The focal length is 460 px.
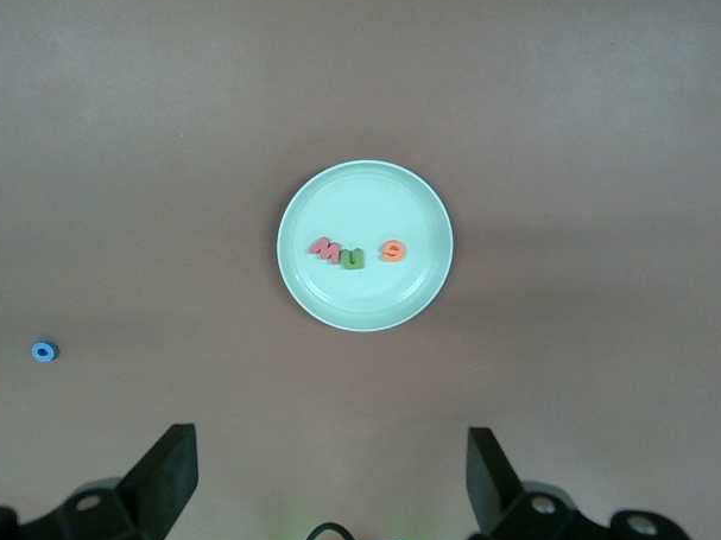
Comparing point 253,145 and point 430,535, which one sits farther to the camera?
point 430,535

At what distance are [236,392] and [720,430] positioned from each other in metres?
0.677

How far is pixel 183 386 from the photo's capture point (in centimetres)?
58.0

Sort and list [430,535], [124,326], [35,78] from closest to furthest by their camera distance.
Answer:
[35,78], [124,326], [430,535]

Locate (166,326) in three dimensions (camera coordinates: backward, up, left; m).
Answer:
(-0.557, -0.069, 0.234)

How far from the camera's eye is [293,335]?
56.9cm

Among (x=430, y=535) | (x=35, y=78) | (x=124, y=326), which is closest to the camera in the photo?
(x=35, y=78)

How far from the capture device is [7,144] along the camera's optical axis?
0.490m

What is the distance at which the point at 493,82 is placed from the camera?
50.0 cm

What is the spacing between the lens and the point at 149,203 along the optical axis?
51.5 centimetres

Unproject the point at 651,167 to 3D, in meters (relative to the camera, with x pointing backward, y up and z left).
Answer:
(-0.536, 0.121, -0.345)

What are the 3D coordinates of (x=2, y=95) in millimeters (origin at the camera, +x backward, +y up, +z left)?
(-478, 181, 371)

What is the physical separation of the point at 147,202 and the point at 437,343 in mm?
382

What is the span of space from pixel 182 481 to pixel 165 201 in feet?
1.423

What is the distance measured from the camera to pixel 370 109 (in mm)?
501

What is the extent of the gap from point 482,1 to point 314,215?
11.36 inches

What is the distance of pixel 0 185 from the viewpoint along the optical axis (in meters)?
0.502

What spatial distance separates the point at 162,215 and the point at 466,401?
0.443 meters

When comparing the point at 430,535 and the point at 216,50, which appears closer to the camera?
the point at 216,50

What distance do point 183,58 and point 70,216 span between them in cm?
21.6

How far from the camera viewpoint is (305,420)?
1.978 feet

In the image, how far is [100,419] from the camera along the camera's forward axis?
586 millimetres

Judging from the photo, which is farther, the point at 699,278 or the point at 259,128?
the point at 699,278
